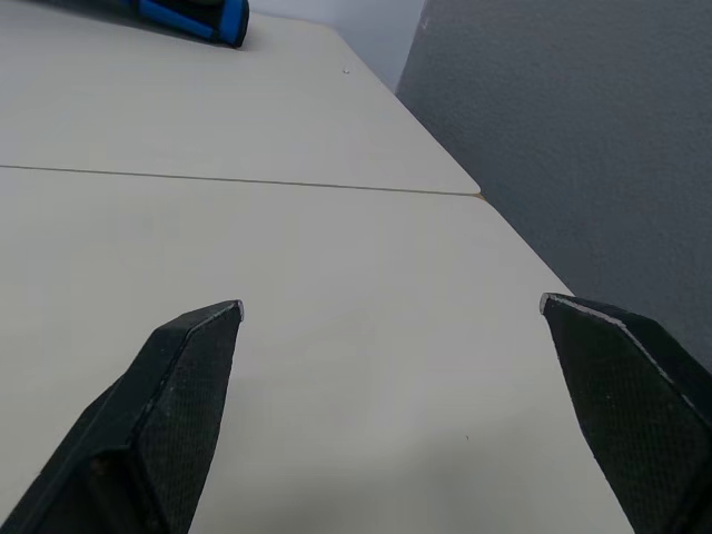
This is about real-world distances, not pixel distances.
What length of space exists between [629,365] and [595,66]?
1.415ft

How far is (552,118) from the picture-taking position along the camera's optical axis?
447mm

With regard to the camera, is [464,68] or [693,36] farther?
[464,68]

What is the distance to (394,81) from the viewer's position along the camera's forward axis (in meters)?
0.689

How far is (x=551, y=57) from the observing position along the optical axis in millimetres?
441

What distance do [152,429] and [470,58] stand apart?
582 millimetres

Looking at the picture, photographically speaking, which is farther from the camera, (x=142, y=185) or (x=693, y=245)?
(x=693, y=245)

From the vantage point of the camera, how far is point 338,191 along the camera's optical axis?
268 millimetres

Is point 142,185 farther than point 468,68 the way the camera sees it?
No

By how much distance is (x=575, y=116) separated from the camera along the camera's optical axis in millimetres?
424

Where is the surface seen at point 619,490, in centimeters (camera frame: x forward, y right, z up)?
(7.4, 4.5, -3.8)

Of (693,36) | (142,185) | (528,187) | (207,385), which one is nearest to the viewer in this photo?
(207,385)

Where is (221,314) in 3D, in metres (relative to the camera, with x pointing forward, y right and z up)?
(0.089, -0.028, -0.009)

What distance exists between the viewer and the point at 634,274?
1.269 ft

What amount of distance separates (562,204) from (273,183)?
322 mm

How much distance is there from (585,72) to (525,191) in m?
0.128

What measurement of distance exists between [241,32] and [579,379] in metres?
0.452

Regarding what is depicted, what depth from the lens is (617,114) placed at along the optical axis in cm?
38.8

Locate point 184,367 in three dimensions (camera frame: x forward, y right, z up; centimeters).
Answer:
(7.0, -2.8, -1.6)

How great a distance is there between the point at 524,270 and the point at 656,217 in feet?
0.645

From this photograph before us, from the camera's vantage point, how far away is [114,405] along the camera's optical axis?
61mm

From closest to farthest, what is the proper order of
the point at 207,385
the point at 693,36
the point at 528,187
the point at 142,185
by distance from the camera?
the point at 207,385, the point at 142,185, the point at 693,36, the point at 528,187

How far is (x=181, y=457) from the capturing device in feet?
0.224
